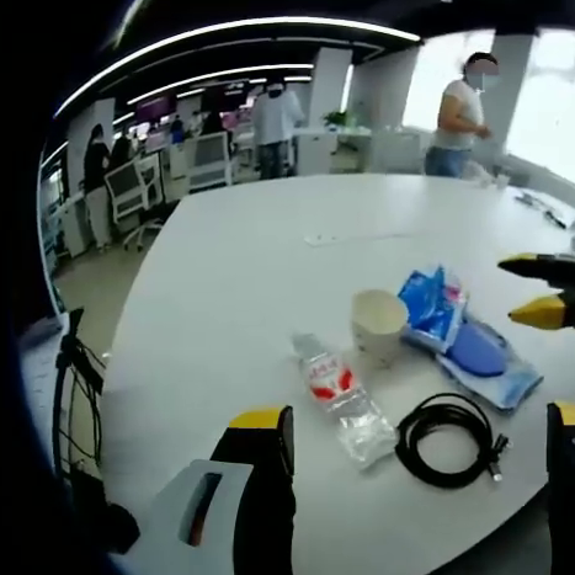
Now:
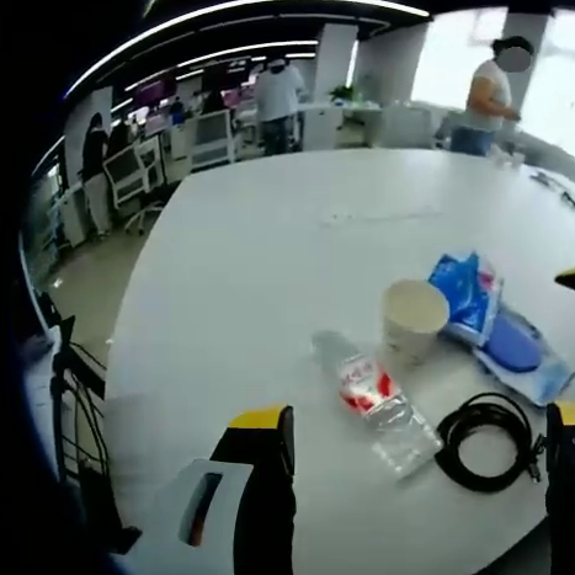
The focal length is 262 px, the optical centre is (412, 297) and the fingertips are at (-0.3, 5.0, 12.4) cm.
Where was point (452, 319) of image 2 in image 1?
[415, 326]
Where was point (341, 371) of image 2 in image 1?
[310, 366]
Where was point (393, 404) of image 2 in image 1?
[354, 398]
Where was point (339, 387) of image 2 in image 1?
[308, 381]
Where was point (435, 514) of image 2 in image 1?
[397, 507]
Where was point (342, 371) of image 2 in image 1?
[311, 367]
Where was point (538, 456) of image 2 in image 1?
[500, 455]
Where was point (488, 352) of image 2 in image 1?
[451, 358]
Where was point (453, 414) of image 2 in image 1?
[413, 413]
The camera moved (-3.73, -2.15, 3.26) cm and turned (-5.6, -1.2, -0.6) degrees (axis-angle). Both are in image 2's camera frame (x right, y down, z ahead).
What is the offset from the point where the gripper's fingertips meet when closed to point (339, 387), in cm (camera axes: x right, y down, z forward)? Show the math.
In image 1: (308, 381)
Lens distortion: too large to triangulate
Depth ≈ 22.4 cm
Right of the camera ≈ -6.7 cm
Down from the camera ≈ 8.2 cm
Offset = (right, down, depth) - fingertips = (-6.7, 8.2, 22.4) - (-0.3, 5.0, 12.4) = (-6.4, 3.2, 10.0) cm
Is that point where the fingertips would close? no
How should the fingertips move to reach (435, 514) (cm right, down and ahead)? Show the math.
In image 1: (397, 507)
Lens distortion: too large to triangulate
Depth ≈ 18.8 cm
Right of the camera ≈ 2.2 cm
Down from the camera ≈ 20.8 cm
Offset = (right, down, depth) - fingertips = (2.2, 20.8, 18.8) - (-0.3, 5.0, 12.4) = (2.5, 15.8, 6.4) cm
Is that point where the fingertips would close? no
